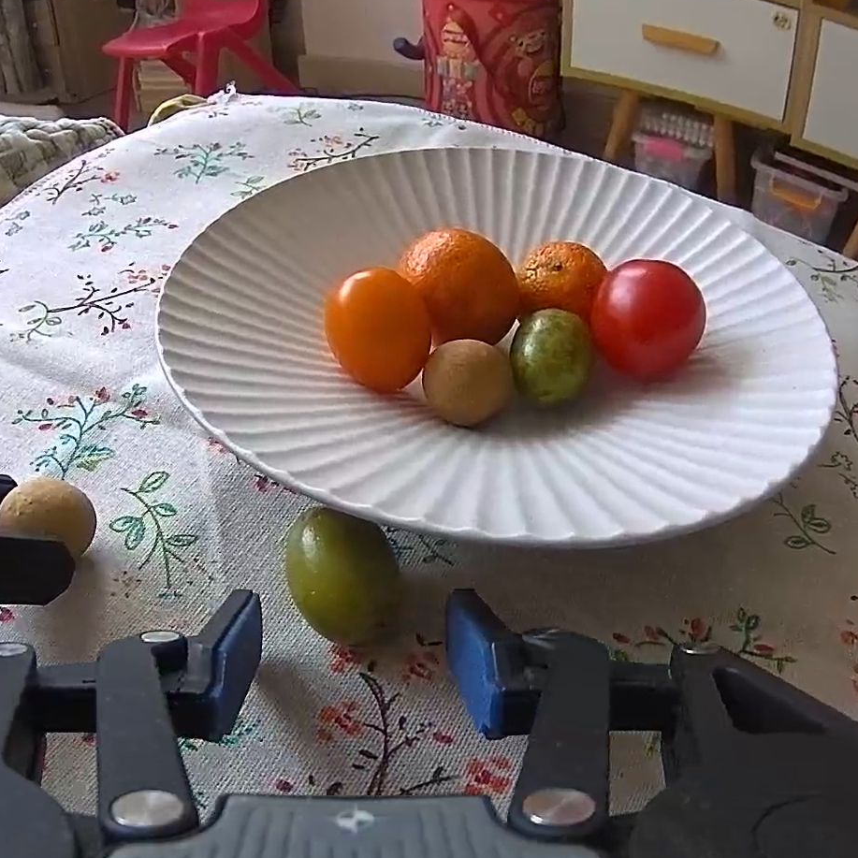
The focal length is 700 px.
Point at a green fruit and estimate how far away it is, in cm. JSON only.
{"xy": [341, 575], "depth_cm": 15.5}
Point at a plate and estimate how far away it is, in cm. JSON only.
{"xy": [686, 503], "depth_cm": 13.9}
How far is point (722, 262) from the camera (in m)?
0.222
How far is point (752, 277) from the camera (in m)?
0.212
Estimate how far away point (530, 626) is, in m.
0.163
